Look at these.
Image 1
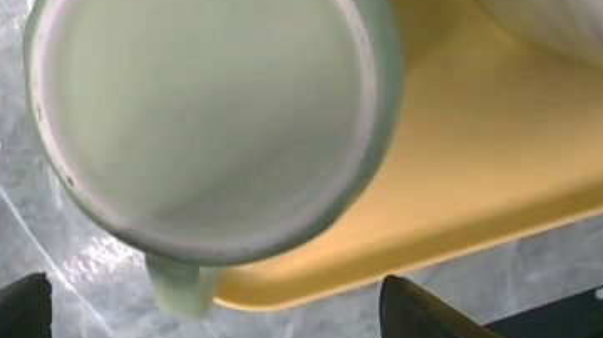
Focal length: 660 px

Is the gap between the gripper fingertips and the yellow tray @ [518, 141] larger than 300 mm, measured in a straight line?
no
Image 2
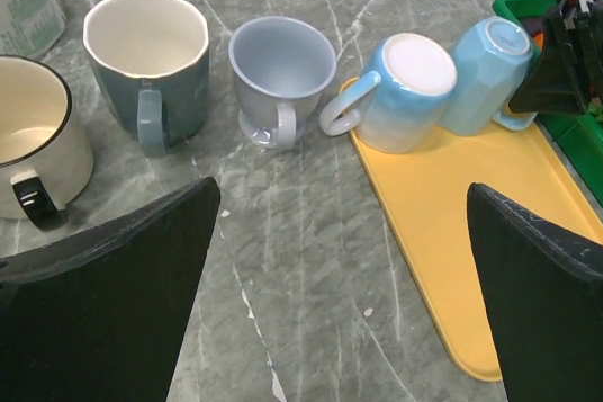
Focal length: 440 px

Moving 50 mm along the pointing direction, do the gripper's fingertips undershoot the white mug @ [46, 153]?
yes
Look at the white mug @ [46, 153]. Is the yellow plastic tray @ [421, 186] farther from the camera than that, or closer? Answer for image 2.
farther
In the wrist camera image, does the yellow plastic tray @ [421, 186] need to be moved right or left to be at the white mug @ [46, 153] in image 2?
left
